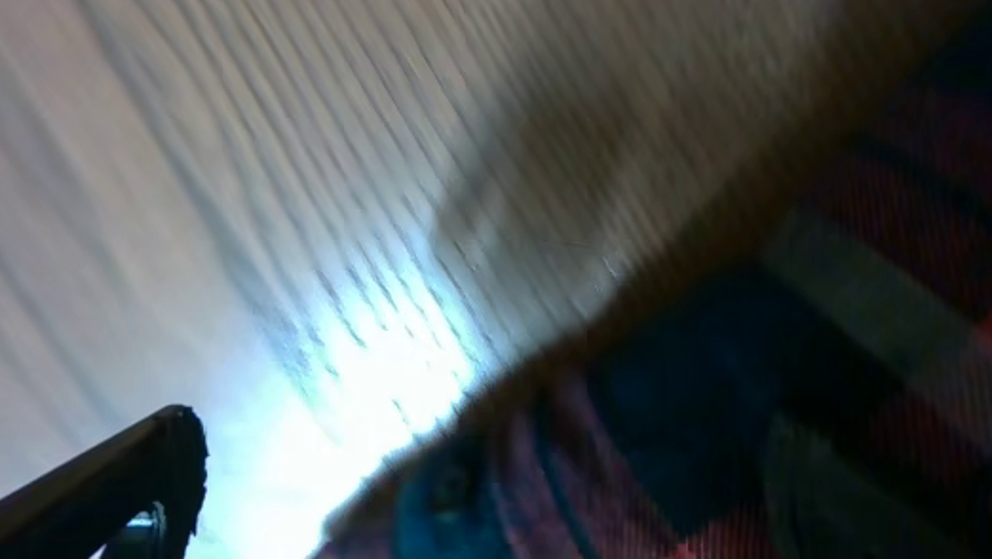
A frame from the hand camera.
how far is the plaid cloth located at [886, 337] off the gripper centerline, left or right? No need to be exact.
Approximately 6cm right.
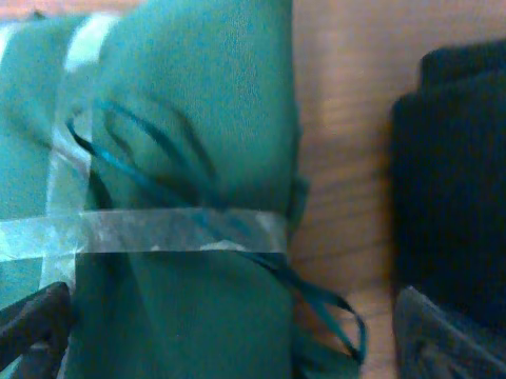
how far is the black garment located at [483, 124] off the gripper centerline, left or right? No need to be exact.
Approximately 8cm right.
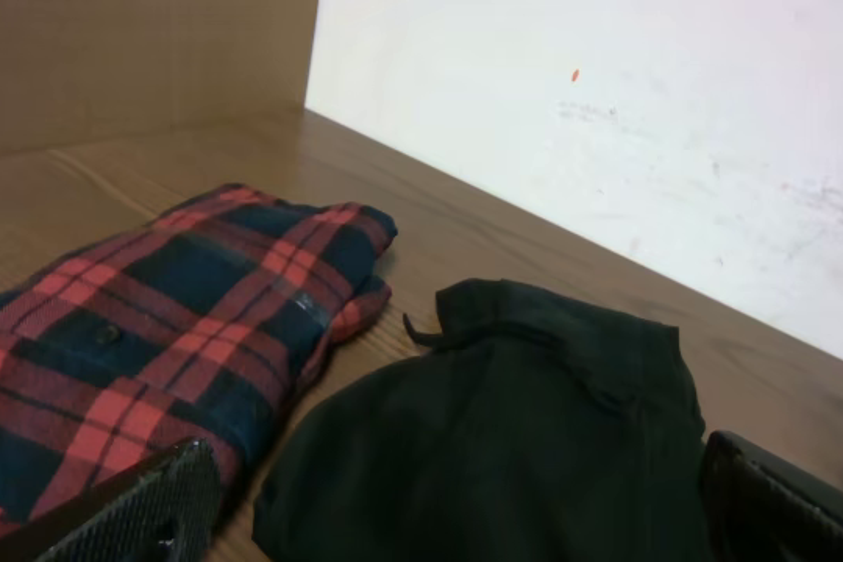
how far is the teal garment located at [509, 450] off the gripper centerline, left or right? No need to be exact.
Approximately 3cm right.
